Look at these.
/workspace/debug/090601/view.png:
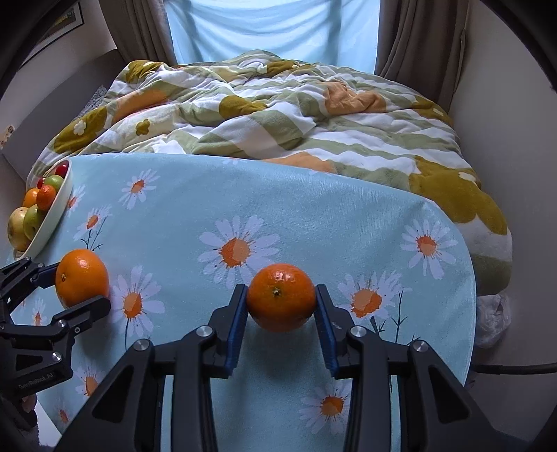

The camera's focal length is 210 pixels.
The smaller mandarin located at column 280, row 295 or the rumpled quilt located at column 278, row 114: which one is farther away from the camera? rumpled quilt
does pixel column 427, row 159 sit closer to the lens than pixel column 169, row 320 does No
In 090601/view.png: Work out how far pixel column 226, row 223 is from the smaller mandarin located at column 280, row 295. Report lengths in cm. 8.8
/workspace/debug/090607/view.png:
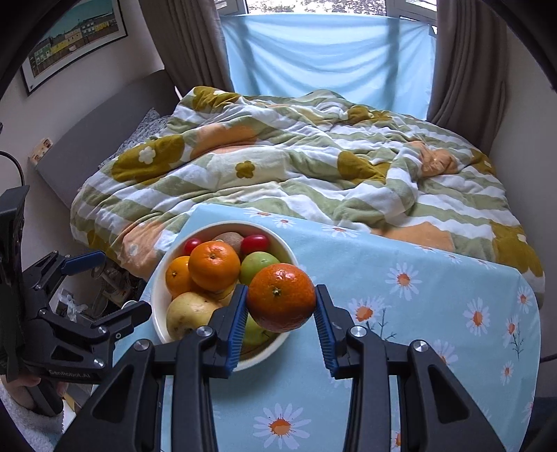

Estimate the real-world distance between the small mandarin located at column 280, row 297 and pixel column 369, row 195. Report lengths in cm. 46.3
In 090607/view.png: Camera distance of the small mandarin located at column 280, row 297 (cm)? 9.5
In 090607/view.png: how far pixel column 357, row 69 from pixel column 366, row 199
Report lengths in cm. 105.9
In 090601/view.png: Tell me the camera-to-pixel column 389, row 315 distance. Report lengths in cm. 12.4
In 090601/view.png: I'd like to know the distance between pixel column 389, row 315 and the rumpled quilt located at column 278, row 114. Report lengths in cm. 46.7
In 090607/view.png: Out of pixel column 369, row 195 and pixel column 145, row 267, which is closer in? pixel column 369, row 195
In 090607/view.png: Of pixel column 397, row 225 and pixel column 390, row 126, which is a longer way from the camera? pixel column 390, row 126
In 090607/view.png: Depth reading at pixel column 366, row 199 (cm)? 47.9
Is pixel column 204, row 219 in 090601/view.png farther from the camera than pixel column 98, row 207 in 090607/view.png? No
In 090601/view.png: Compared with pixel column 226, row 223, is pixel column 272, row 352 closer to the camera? Yes
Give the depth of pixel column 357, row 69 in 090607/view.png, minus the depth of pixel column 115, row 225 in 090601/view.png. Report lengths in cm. 75.0
